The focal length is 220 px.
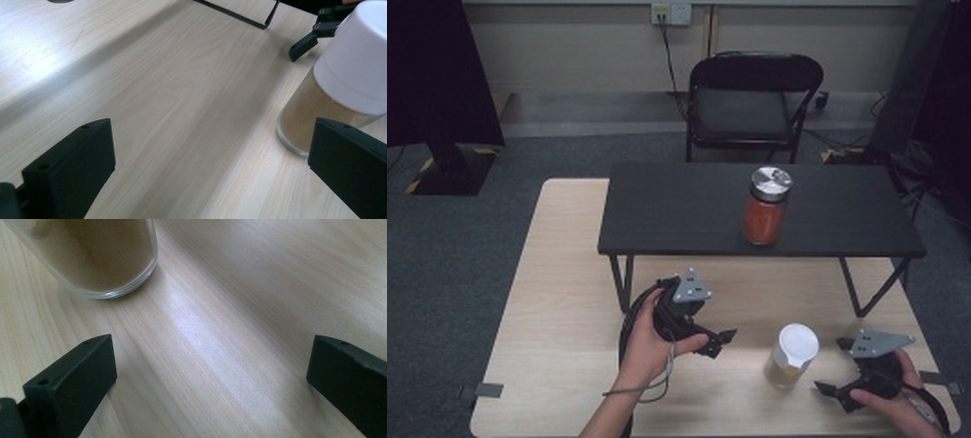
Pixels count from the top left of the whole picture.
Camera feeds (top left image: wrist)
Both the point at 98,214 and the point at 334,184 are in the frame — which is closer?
the point at 334,184

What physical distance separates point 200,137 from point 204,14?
0.24 m

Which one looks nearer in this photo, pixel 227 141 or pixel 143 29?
pixel 227 141

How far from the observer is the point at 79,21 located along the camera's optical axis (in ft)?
1.00

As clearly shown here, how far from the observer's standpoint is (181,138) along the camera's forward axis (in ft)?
0.69

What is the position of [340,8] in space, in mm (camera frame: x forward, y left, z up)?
(260, -176, 122)

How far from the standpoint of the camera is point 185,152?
0.662ft

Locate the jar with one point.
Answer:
(346,78)

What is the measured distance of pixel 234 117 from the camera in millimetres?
232

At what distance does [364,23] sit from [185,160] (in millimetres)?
158

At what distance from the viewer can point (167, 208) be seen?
17.0 centimetres

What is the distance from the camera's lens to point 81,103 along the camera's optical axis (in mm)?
221

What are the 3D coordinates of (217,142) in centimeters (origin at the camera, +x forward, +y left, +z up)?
(21.2, -2.4, -3.3)

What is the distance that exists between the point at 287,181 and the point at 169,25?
26.4 cm

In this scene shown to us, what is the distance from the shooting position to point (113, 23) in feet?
1.03

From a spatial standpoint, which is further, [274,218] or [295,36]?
[295,36]

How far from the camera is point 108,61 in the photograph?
10.35 inches

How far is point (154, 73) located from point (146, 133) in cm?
8.4
